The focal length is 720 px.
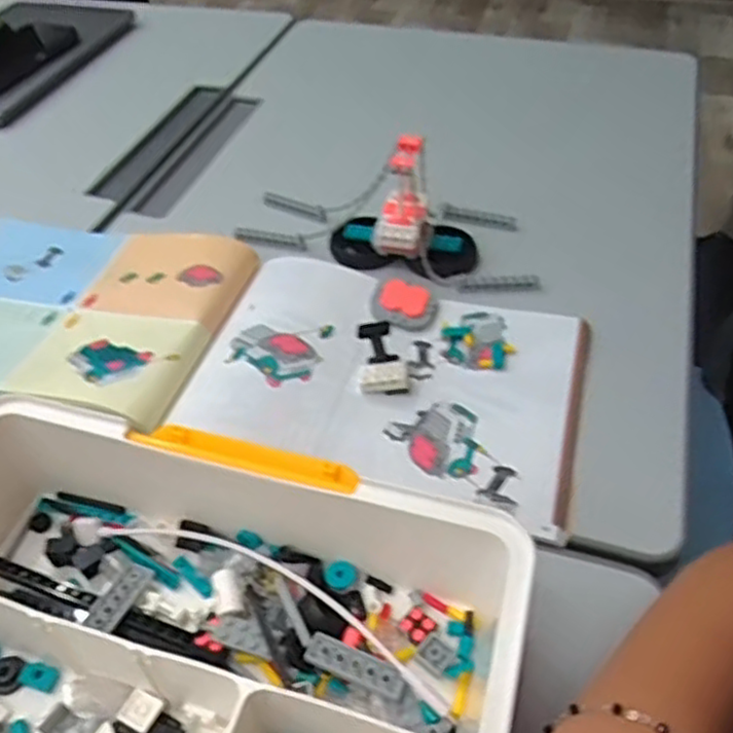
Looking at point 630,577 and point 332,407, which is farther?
point 332,407

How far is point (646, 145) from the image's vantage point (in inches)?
34.75

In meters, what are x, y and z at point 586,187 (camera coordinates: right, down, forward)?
(0.301, -0.245, 1.025)

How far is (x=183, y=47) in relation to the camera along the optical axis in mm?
881

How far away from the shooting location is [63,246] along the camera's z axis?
0.616 m

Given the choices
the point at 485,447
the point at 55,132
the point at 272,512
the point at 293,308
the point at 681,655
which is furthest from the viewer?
the point at 55,132

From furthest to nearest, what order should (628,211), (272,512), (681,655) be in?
(628,211), (272,512), (681,655)

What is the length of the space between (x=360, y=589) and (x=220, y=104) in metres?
0.656

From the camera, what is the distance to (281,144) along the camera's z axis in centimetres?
96.6

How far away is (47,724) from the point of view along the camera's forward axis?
1.082 feet

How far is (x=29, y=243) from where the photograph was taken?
2.042 feet

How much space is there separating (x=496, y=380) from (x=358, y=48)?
63.5cm

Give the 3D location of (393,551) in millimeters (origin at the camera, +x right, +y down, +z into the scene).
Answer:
(14, 97, 377)

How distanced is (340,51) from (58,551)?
0.793 m

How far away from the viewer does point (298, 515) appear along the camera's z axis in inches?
15.06

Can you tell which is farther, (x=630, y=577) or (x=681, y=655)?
(x=630, y=577)

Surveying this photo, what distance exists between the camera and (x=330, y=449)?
461mm

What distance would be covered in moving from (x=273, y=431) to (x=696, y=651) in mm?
261

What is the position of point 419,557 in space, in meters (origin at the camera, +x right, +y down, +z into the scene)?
(0.027, 0.099, 0.371)

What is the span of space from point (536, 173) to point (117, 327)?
0.698 metres

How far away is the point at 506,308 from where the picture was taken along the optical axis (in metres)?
0.559

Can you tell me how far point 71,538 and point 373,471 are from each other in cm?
18.4

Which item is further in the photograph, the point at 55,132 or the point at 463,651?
the point at 55,132
